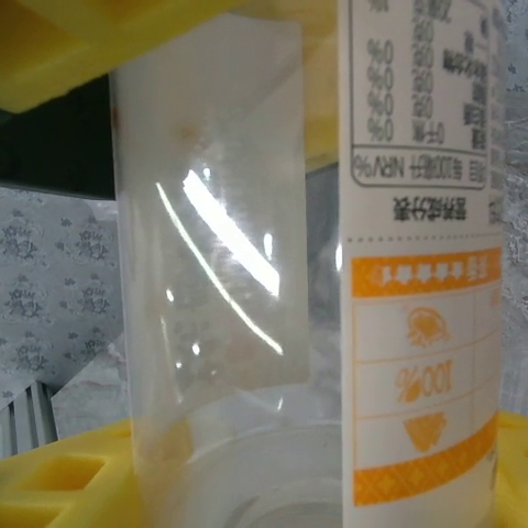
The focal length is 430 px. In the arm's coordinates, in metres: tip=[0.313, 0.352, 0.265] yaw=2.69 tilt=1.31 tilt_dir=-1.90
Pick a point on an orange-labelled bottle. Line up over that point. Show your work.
Orange-labelled bottle: at (418, 275)
Going straight down, the gripper lands at: (314, 427)
Error right in the image ≈ 0.035 m
Error up in the image ≈ -0.010 m (as if seen from straight overhead; perspective puts the point's pixel above the landing spot)
Image right, in the arm's axes = (cos(yaw), sin(yaw)) = (cos(2.69), sin(2.69)) = (-0.900, 0.436)
Image up, in the arm's axes = (-sin(yaw), cos(yaw)) = (-0.436, -0.900)
Move = error right · image right + error up · image up = 0.035 · (-0.900, 0.436) + (-0.010) · (-0.436, -0.900) = (-0.027, 0.024) m
Target = tip + move = (0.313, 0.352) + (-0.027, 0.024) = (0.286, 0.376) m
Distance to move = √((-0.027)² + 0.024²) = 0.036 m
Already lined up (within 0.02 m)? 0.036 ≥ 0.02, so no
